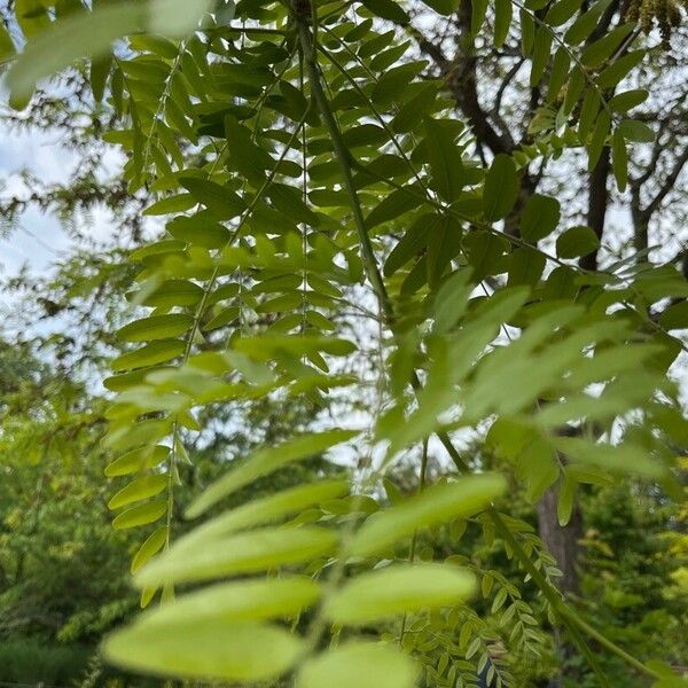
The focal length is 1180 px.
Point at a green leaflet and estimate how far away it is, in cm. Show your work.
Pixel: (240, 555)
Edges: (139, 573), (336, 537)
Span in the image = √((336 − 139)² + (573 − 537)²) = 200 px
Real span ≈ 3.0 cm
Distance = focal length × real span ÷ span in the image = 1180 × 3.0 ÷ 200 = 17.7 cm
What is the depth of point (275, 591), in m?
0.169
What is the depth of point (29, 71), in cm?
21.7
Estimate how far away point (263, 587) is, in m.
0.168
